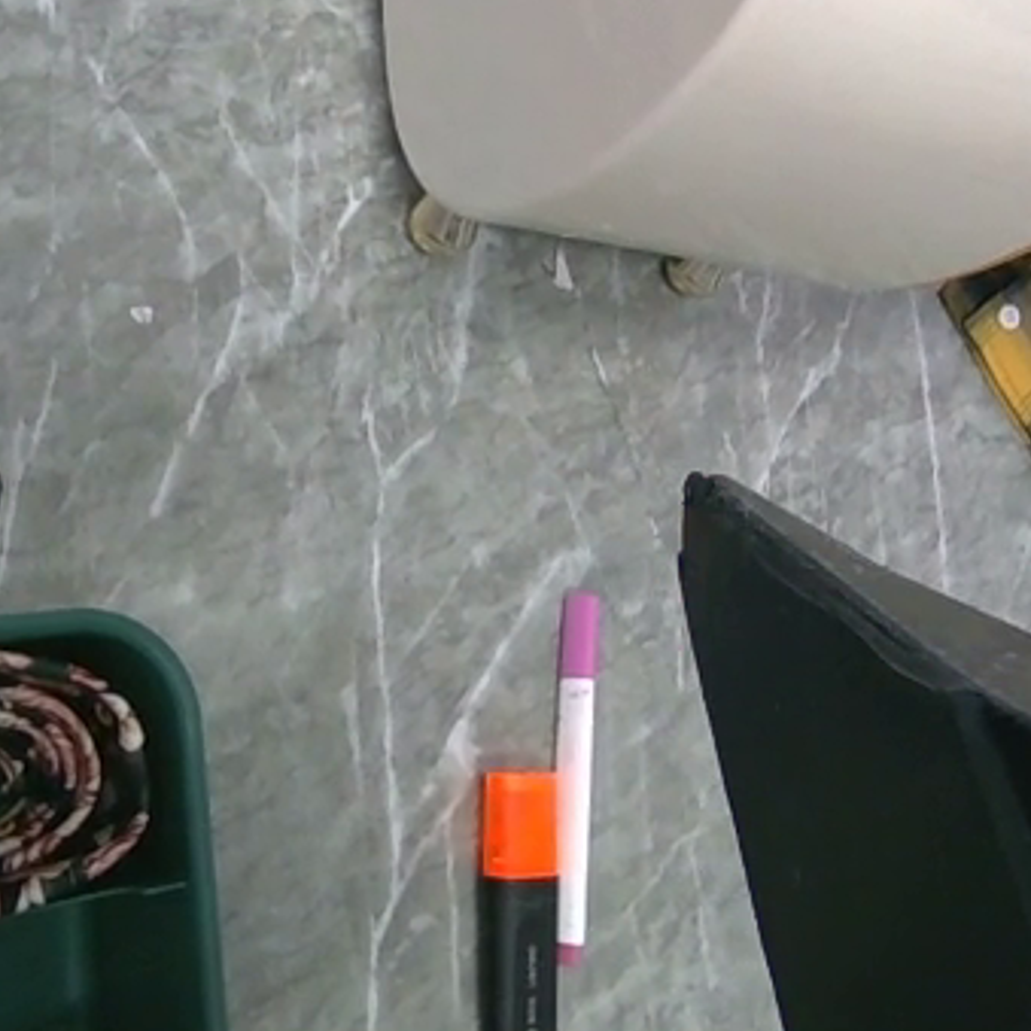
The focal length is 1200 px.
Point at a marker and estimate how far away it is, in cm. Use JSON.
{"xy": [585, 606], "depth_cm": 43.2}
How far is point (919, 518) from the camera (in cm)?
54.2
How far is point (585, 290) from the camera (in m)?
0.486
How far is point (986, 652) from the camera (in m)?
0.089
